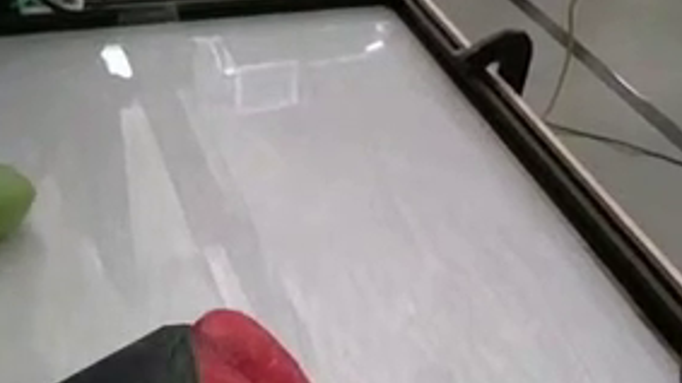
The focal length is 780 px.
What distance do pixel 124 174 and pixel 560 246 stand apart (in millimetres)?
305

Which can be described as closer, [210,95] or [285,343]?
[285,343]

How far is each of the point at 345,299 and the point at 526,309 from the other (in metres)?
0.11

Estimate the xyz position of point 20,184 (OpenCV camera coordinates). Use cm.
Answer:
(-19.6, -0.4, 48.6)

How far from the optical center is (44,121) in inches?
23.47

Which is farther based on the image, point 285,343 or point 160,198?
point 160,198

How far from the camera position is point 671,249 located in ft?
6.58

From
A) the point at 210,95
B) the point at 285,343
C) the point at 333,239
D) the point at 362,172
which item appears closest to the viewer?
the point at 285,343

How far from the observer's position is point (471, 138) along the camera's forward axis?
0.63 m

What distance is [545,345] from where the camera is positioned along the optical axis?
45.6 cm

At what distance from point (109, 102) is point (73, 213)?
13.7cm

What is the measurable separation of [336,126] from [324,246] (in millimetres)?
146

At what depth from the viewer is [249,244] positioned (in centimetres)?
50.6

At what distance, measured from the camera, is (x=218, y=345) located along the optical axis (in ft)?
1.16

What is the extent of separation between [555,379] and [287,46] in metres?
0.41

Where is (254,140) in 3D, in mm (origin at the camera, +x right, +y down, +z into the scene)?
(-65, -38, 599)

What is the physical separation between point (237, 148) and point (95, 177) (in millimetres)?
104

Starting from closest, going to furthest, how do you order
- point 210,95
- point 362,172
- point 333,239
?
1. point 333,239
2. point 362,172
3. point 210,95

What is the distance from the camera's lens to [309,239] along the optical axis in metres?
0.52

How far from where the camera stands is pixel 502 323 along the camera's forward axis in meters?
0.47

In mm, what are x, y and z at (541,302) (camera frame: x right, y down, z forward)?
(125, 70, 486)

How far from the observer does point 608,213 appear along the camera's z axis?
0.54 meters

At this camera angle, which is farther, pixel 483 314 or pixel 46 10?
pixel 46 10
